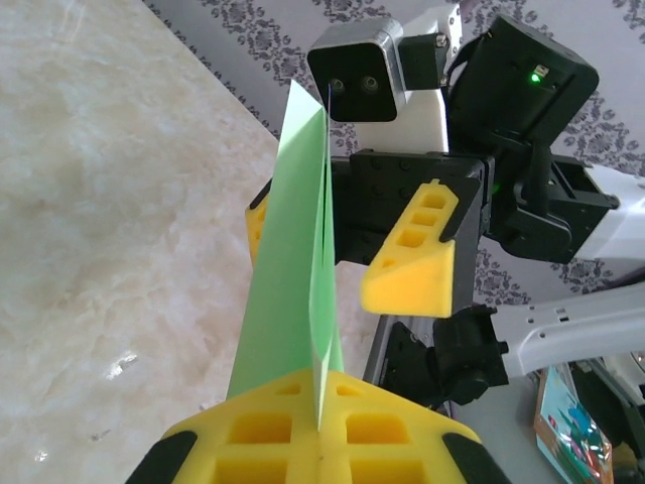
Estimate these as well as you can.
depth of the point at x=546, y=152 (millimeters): 238
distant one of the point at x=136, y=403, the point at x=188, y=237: point at x=188, y=237
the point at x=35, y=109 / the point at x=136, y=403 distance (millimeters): 290
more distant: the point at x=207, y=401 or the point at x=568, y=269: point at x=568, y=269
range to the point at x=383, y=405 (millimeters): 72
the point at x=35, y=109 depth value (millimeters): 371
